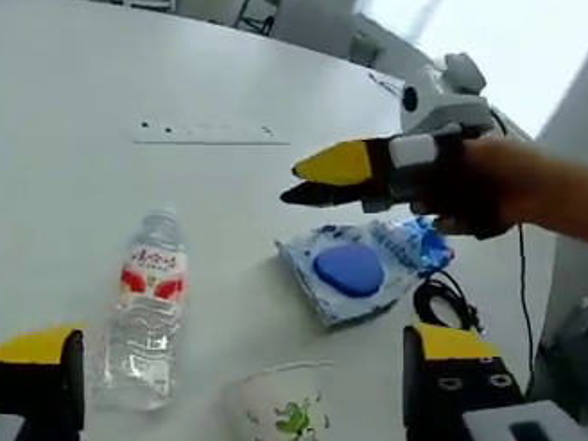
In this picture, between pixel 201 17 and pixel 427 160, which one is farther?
pixel 201 17

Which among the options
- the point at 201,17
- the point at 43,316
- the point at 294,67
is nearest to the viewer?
the point at 43,316

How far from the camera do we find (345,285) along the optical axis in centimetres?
41.7

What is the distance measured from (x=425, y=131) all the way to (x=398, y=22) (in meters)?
2.741

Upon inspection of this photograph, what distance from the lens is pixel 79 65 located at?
49.3cm

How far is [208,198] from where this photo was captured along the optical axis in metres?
0.430

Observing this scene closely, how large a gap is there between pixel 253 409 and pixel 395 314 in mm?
263

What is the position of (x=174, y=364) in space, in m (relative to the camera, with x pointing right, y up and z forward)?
(-0.087, -0.113, 0.265)

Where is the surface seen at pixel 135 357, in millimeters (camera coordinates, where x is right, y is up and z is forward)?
(-91, -85, 201)

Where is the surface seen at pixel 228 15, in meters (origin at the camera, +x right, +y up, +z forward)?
(-0.598, 1.970, 3.216)

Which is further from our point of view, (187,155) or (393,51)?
(393,51)

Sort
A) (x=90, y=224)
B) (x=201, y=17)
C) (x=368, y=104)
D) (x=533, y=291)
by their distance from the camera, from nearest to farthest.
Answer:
(x=90, y=224) < (x=533, y=291) < (x=368, y=104) < (x=201, y=17)

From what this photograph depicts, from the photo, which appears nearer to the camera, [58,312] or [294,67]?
[58,312]

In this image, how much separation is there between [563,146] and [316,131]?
2075 mm

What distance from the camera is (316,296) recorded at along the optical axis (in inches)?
14.65

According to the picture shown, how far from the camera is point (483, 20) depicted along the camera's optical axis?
2108 millimetres

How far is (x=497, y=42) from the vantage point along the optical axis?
2086 mm

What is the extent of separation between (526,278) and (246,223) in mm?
696

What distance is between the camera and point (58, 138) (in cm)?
36.1

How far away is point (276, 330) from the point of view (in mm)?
342

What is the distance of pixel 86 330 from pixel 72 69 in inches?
17.22

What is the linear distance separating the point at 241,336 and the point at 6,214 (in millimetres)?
236

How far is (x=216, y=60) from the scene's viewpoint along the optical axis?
79.1 centimetres
